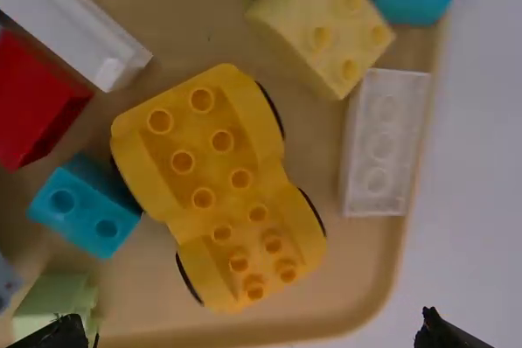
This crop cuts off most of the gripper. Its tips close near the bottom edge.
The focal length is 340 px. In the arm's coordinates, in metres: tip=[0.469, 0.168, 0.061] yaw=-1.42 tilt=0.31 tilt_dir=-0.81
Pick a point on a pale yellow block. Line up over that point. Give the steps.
Pale yellow block: pixel (325, 38)
Spot straight below the gripper: (223, 268)
Offset right in the image ≈ 0.041 m
Offset up in the image ≈ 0.086 m
Image right, in the arm's axes = (cos(yaw), sin(yaw)) = (cos(-1.42), sin(-1.42)) = (0.150, -0.989)
Image up, in the arm's axes = (-sin(yaw), cos(yaw)) = (0.989, 0.150)
Move = offset right · image right + offset up · image up = 0.041 · (0.150, -0.989) + 0.086 · (0.989, 0.150) = (0.091, -0.028) m
New position = tip + move = (0.469, 0.168) + (0.091, -0.028) = (0.560, 0.140) m
Length of the move = √(0.091² + (-0.028)²) = 0.095 m
Already lined up (within 0.02 m)? 0.095 ≥ 0.02, so no
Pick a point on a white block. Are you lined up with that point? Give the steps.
White block: pixel (386, 143)
Spot straight below the gripper: (223, 268)
Offset right in the image ≈ 0.079 m
Offset up in the image ≈ 0.046 m
Image right, in the arm's axes = (cos(yaw), sin(yaw)) = (cos(-1.42), sin(-1.42)) = (0.150, -0.989)
Image up, in the arm's axes = (-sin(yaw), cos(yaw)) = (0.989, 0.150)
Move = offset right · image right + offset up · image up = 0.079 · (0.150, -0.989) + 0.046 · (0.989, 0.150) = (0.057, -0.071) m
New position = tip + move = (0.469, 0.168) + (0.057, -0.071) = (0.526, 0.097) m
Length of the move = √(0.057² + (-0.071)²) = 0.091 m
Lined up (within 0.02 m)? 0.091 ≥ 0.02, so no
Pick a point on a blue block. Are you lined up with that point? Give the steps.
Blue block: pixel (86, 206)
Spot straight below the gripper: (223, 268)
Offset right in the image ≈ -0.046 m
Offset up in the image ≈ 0.029 m
Image right, in the arm's axes = (cos(yaw), sin(yaw)) = (cos(-1.42), sin(-1.42)) = (0.150, -0.989)
Image up, in the arm's axes = (-sin(yaw), cos(yaw)) = (0.989, 0.150)
Move = offset right · image right + offset up · image up = -0.046 · (0.150, -0.989) + 0.029 · (0.989, 0.150) = (0.022, 0.050) m
New position = tip + move = (0.469, 0.168) + (0.022, 0.050) = (0.491, 0.218) m
Length of the move = √(0.022² + 0.050²) = 0.055 m
Lined up (within 0.02 m)? 0.055 ≥ 0.02, so no
